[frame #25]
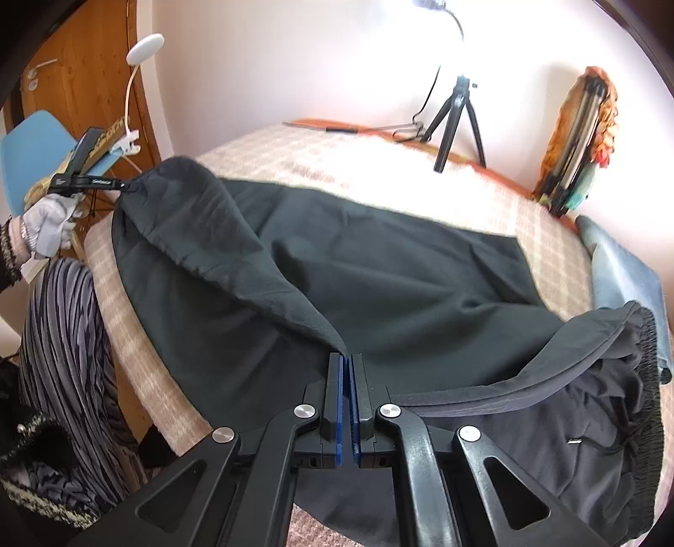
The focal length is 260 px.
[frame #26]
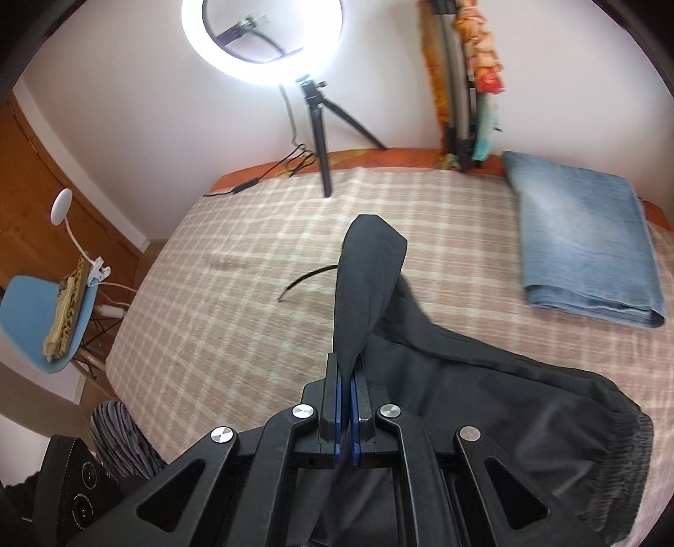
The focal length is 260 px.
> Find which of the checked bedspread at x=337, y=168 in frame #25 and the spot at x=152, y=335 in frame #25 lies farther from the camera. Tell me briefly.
The farther one is the checked bedspread at x=337, y=168 in frame #25.
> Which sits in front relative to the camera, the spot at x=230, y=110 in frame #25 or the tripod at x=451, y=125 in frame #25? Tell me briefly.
the tripod at x=451, y=125 in frame #25
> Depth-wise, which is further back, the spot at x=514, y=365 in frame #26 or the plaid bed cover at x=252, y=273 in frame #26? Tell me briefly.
The plaid bed cover at x=252, y=273 in frame #26 is the farther one.
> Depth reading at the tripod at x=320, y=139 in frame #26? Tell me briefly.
About 0.372 m.
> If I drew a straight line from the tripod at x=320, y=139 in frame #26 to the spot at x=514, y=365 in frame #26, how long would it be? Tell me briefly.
Straight line: 0.413 m.
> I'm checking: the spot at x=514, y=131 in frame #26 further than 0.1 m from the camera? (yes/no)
yes
